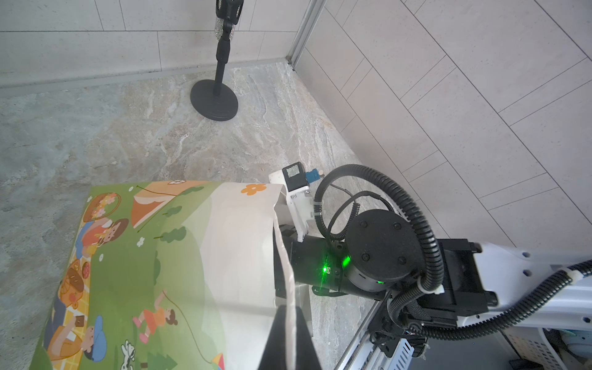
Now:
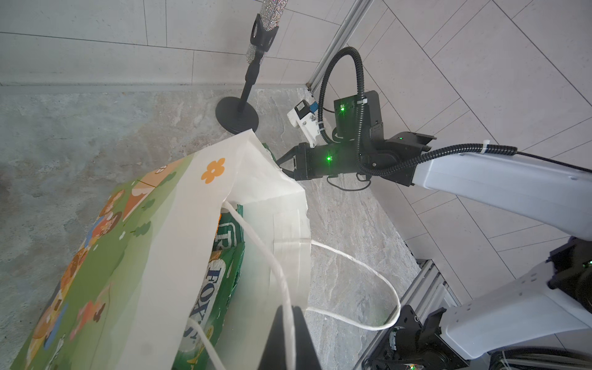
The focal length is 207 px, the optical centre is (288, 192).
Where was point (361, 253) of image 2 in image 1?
hidden
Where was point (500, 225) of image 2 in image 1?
[490, 184]
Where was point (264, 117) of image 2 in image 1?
[243, 98]
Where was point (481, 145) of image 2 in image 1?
moved
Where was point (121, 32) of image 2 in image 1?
[69, 18]
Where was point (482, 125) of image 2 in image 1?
[470, 82]
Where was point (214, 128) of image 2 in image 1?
[191, 116]
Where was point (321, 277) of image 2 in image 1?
hidden
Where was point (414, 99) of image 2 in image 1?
[399, 62]
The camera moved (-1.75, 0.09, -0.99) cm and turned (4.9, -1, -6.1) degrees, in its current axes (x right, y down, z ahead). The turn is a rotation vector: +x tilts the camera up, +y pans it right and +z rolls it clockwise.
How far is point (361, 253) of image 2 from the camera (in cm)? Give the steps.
In image 1: hidden, so can't triangulate
Depth by eye ≈ 55.2 cm
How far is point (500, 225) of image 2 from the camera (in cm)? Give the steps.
In image 1: (490, 184)
Lens distortion: small
With the camera's turn undone = (490, 184) rotated by (-4.9, 1, 6.1) degrees = (497, 224)
Disparity in x = 497 - 500 = -3 px, too small to triangulate
Depth by eye ≈ 53.8 cm
